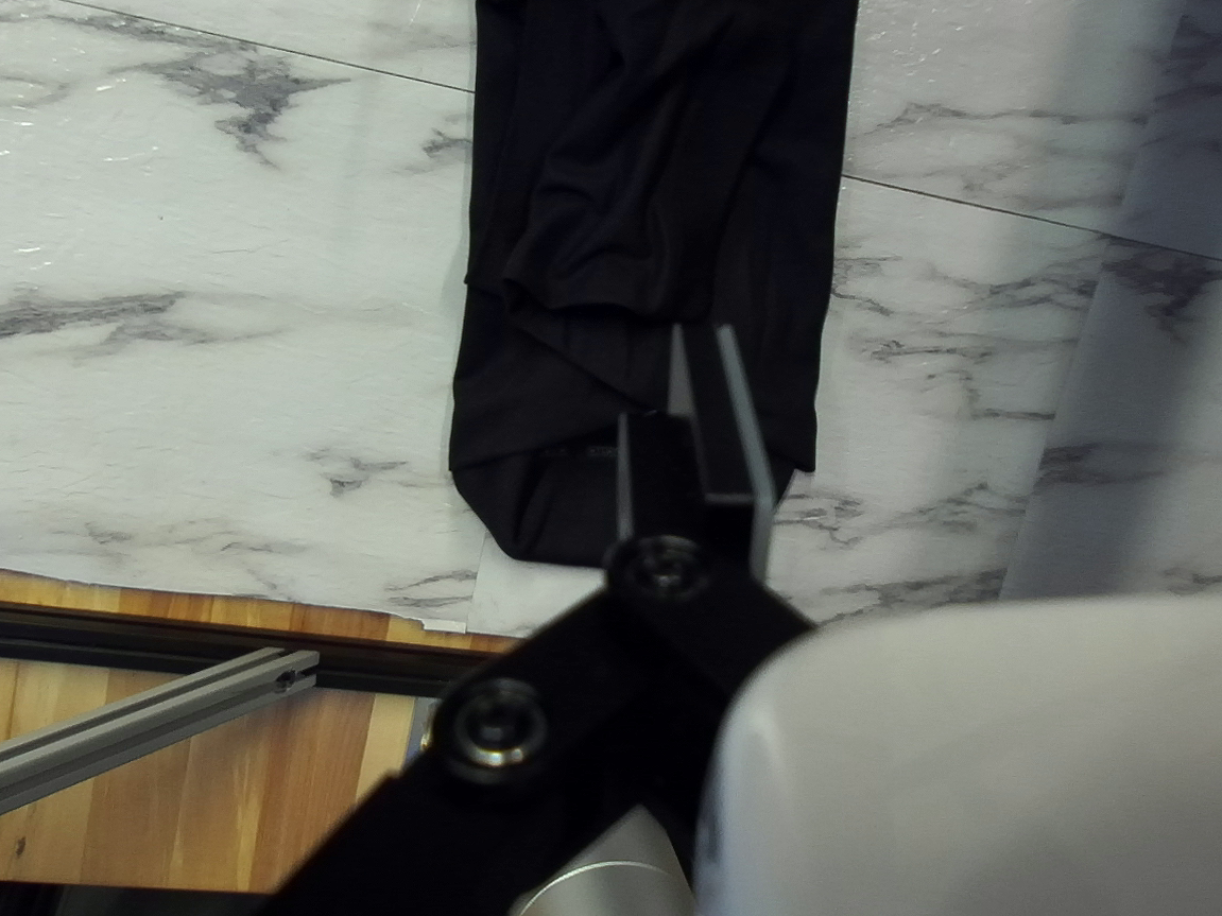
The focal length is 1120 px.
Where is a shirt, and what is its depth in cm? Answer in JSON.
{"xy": [642, 153], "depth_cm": 50.6}
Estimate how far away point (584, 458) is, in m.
0.578
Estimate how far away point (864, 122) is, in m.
0.573
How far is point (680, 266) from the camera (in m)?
0.529
